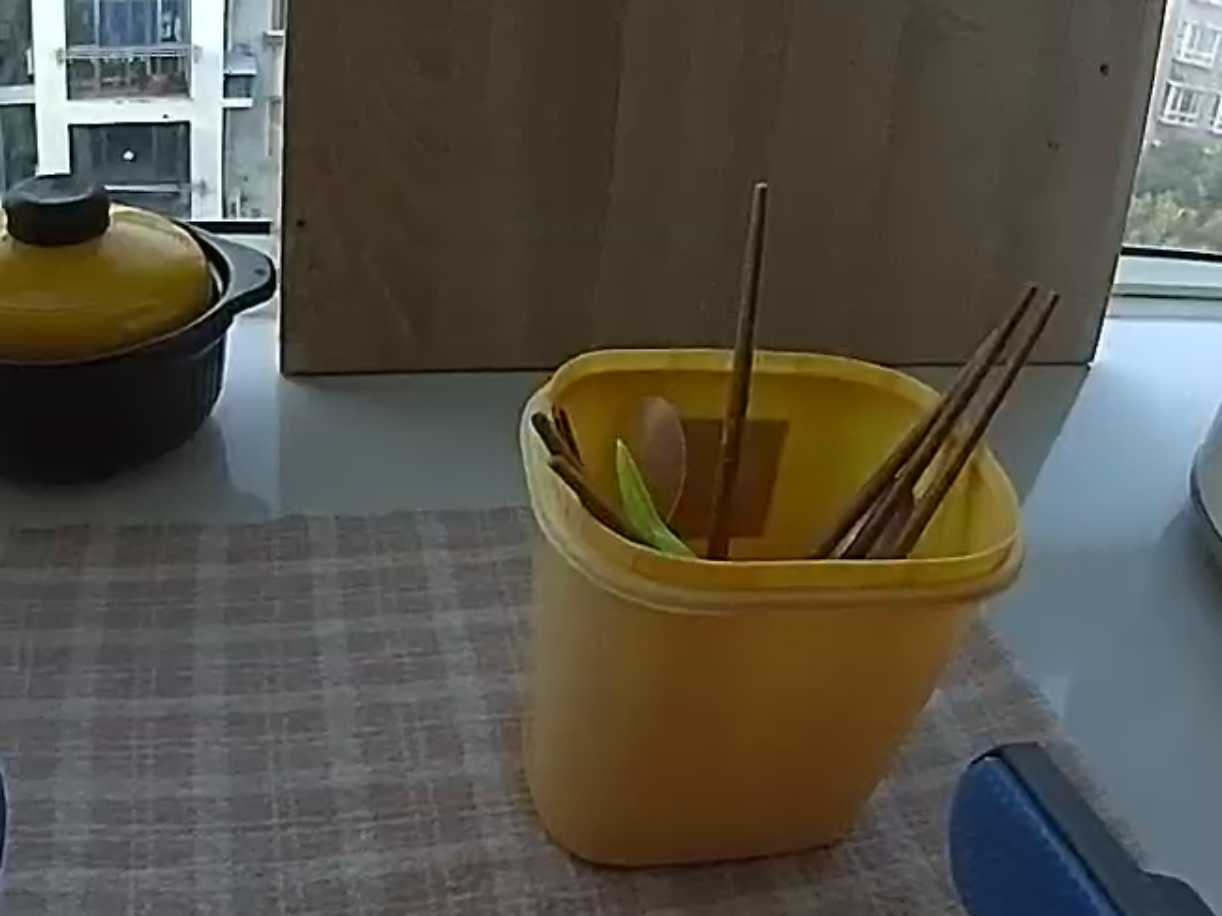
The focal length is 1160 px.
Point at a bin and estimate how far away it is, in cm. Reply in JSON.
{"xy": [704, 710], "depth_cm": 31.2}
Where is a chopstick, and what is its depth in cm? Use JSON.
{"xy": [736, 413], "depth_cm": 37.0}
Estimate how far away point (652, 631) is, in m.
0.30
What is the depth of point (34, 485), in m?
0.51
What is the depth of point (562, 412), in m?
0.36
